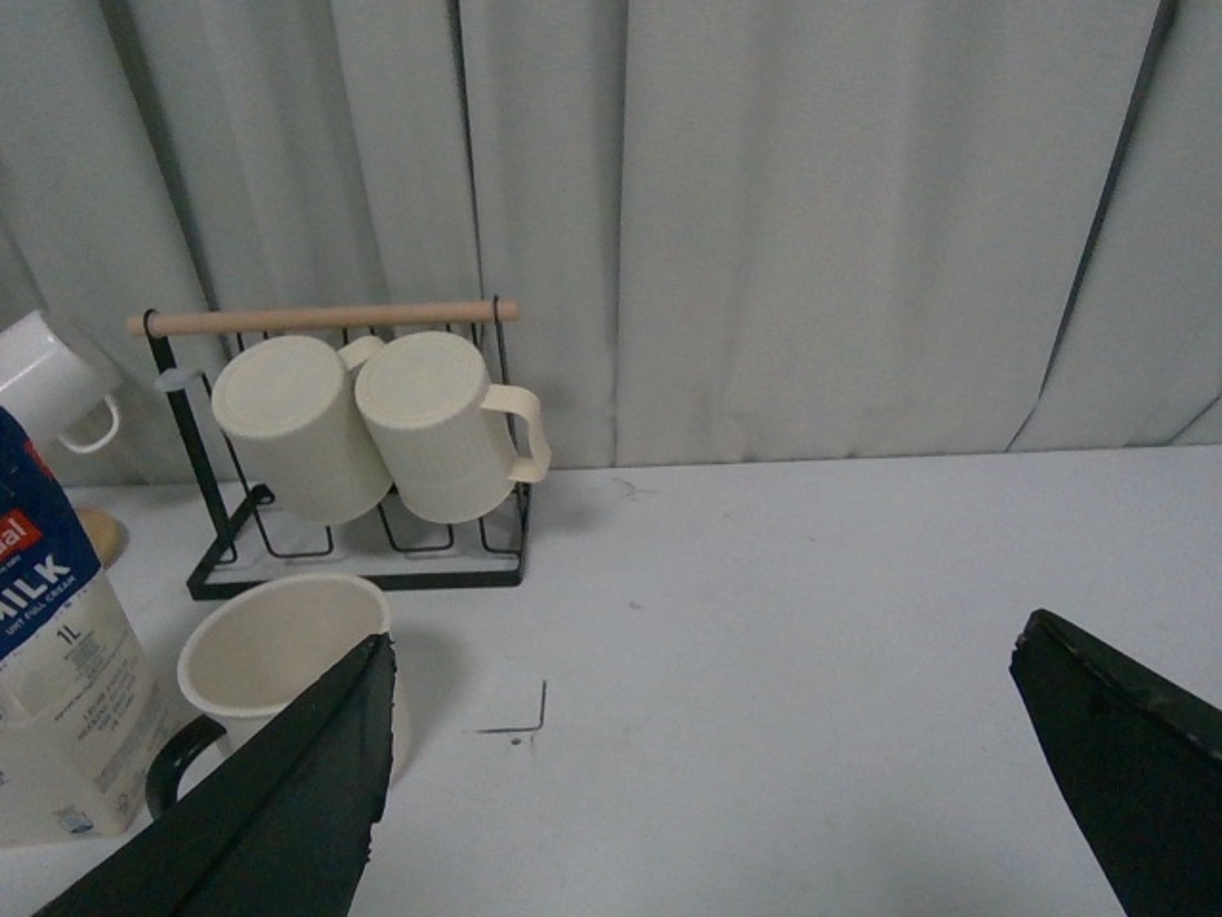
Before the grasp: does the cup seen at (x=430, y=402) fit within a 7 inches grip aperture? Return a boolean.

True

